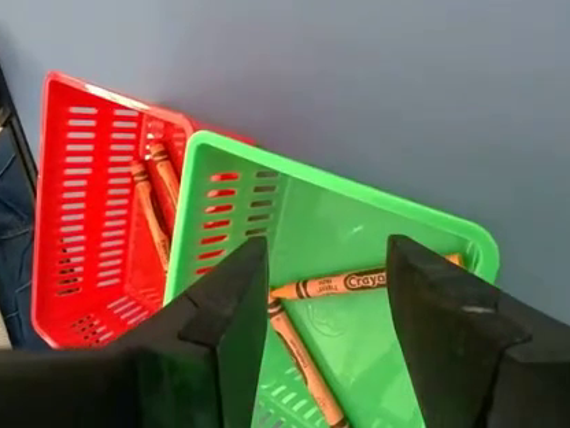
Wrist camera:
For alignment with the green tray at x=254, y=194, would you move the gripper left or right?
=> left
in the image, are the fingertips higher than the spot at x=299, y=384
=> yes
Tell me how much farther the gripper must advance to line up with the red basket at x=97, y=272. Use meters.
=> 0.147 m
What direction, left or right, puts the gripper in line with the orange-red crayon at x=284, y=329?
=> left
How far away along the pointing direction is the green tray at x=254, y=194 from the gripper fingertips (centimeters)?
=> 8.9 cm
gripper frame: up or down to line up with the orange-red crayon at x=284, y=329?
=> down
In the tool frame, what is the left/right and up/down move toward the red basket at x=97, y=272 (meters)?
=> left by 0.132 m and down by 0.098 m
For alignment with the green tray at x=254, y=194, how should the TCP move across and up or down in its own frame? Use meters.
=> left by 0.027 m and down by 0.021 m
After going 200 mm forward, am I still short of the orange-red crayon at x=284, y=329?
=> no
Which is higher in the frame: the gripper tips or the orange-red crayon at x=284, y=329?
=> the gripper tips
